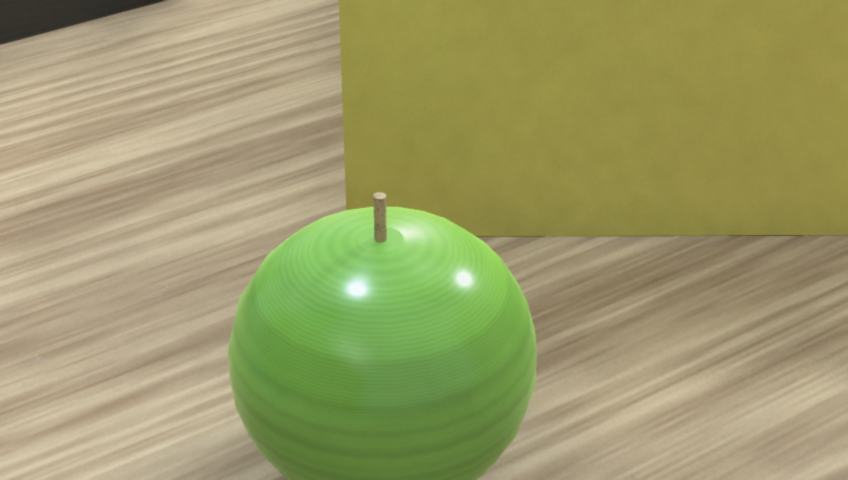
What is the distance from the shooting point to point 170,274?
0.38 meters

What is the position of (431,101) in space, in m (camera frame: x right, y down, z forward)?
(0.002, -0.035, 0.365)

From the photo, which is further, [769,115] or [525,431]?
[769,115]

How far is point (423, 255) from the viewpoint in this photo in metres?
0.28

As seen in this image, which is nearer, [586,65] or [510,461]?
[510,461]

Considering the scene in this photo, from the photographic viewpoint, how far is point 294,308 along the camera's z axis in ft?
0.90

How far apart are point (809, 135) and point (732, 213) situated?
1.16 inches

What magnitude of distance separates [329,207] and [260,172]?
0.093 feet

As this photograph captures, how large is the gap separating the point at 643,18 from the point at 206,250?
13.0 cm

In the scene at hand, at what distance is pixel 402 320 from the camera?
270 mm

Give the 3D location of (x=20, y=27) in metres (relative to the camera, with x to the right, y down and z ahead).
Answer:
(-0.137, -0.072, 0.488)

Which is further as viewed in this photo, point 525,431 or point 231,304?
point 231,304

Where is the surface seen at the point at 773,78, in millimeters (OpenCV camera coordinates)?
(88, -41, 362)

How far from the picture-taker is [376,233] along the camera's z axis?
281 millimetres

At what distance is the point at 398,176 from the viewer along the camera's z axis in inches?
14.87

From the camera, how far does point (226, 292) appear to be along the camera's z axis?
368 millimetres

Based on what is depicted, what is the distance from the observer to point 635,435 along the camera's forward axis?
323 millimetres

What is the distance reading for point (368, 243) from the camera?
0.28 metres

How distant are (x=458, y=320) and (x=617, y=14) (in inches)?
4.46

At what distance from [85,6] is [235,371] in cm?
25.1

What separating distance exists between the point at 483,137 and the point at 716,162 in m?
0.06
